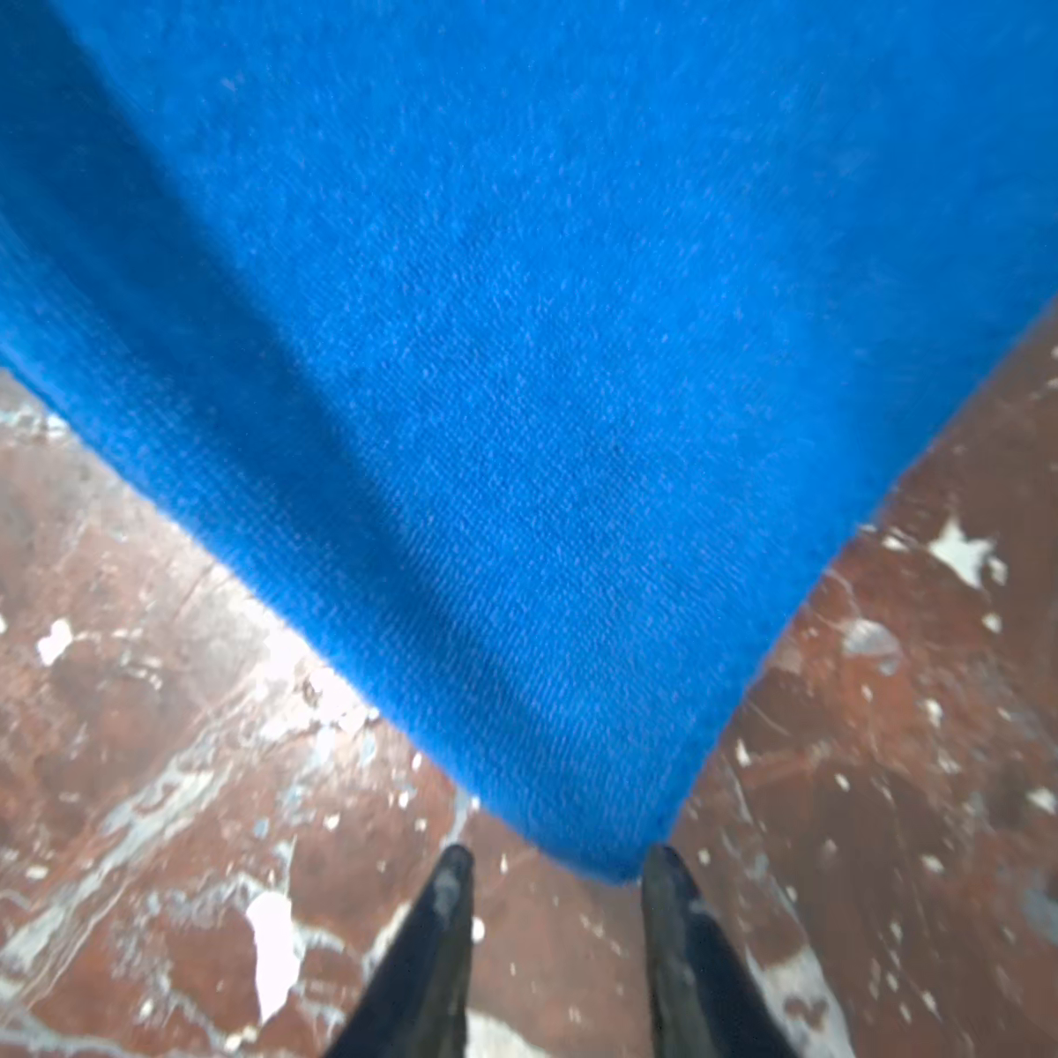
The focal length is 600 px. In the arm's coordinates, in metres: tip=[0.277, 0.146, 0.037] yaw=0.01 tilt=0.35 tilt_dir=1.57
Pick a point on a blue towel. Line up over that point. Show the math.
Blue towel: pixel (550, 367)
Going straight down, the gripper lands at: (543, 821)
Error right in the picture ≈ 0.001 m
Error up in the picture ≈ 0.075 m
Picture right, in the arm's axes = (cos(yaw), sin(yaw)) = (cos(0.01), sin(0.01)) = (1.000, 0.010)
Picture up, in the arm's axes = (-sin(yaw), cos(yaw)) = (-0.010, 1.000)
Move = error right × picture right + error up × picture up = 0.001 × (1.000, 0.010) + 0.075 × (-0.010, 1.000) = (0.000, 0.075) m
Goal = tip + move = (0.277, 0.146) + (0.000, 0.075) = (0.277, 0.221) m
Length of the move = √(0.000² + 0.075²) = 0.075 m
Already lined up (within 0.02 m)? 0.075 ≥ 0.02, so no
